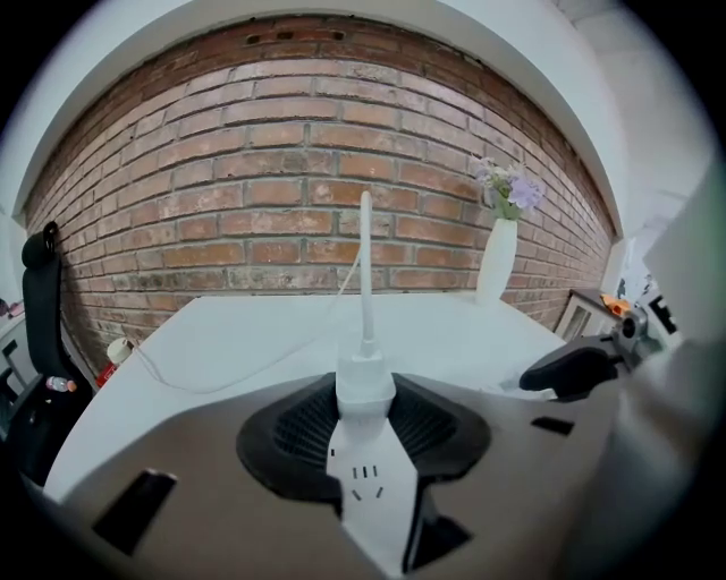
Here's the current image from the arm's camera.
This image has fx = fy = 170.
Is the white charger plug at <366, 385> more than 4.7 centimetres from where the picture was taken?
Yes.
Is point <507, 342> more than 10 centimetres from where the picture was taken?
Yes.
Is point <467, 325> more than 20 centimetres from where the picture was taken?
Yes.
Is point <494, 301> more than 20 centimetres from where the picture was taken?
Yes.
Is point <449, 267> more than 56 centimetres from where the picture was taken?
No.
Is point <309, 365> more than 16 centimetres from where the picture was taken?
Yes.
